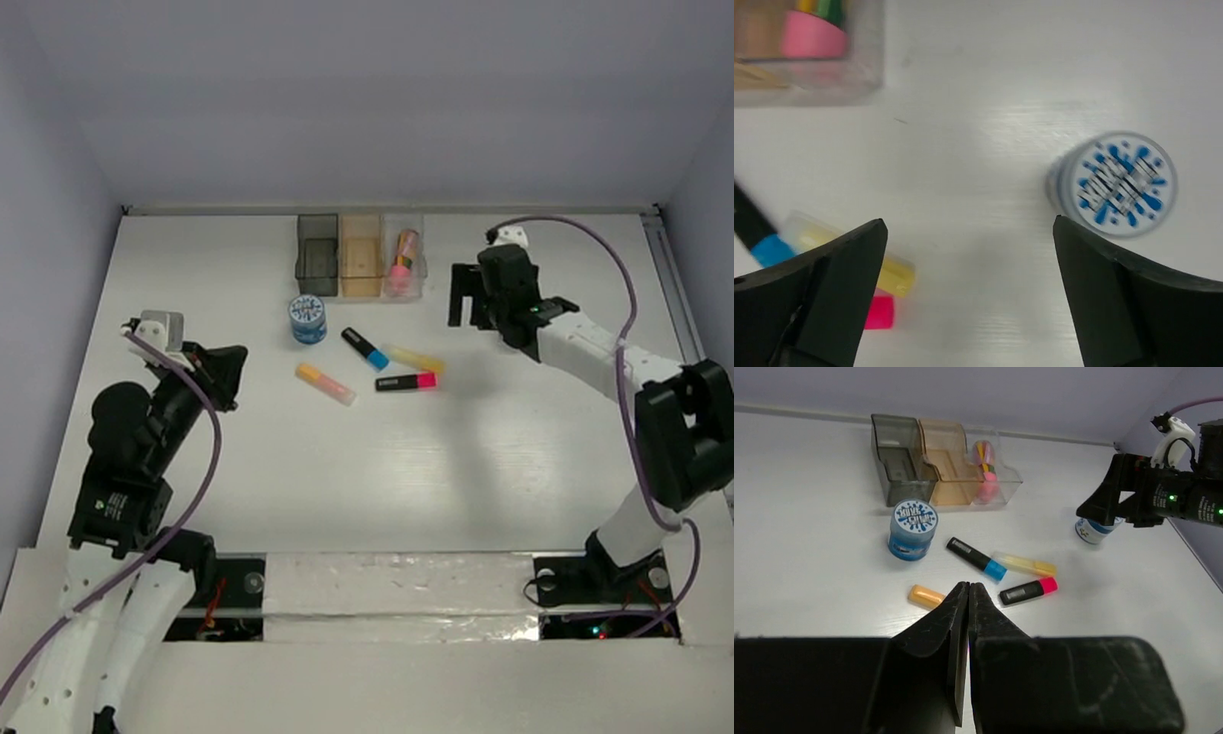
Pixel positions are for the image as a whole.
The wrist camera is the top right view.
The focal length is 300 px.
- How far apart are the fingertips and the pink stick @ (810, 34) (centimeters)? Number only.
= 18.0
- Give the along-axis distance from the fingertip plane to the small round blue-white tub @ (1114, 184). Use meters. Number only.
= 0.034
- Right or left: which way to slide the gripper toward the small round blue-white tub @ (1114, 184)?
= right
